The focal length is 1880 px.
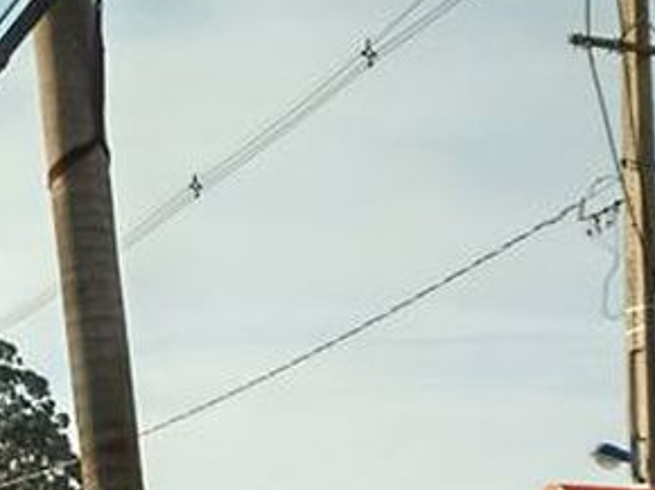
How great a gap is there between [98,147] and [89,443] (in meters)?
2.64

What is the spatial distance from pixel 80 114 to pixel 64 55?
22.2 inches

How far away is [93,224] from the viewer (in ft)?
54.1

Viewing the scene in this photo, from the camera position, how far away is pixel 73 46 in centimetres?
1684

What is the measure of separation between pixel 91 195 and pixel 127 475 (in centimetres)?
249

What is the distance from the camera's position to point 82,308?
53.7 ft

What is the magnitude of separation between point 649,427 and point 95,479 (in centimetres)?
683

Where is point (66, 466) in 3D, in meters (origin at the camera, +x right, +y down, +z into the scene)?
(-7.28, 6.18, 52.17)

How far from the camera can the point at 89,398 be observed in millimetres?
16205

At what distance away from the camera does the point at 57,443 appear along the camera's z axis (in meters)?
53.3

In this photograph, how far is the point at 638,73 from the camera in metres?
22.2

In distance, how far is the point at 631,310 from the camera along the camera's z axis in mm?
20792

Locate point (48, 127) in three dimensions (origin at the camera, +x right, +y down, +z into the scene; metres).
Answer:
(-2.49, -1.05, 16.80)

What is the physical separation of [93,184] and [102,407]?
6.59 ft

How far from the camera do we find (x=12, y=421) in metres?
53.7

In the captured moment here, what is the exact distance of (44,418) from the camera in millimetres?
53786

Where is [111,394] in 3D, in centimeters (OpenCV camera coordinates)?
(-187, 129, 1623)
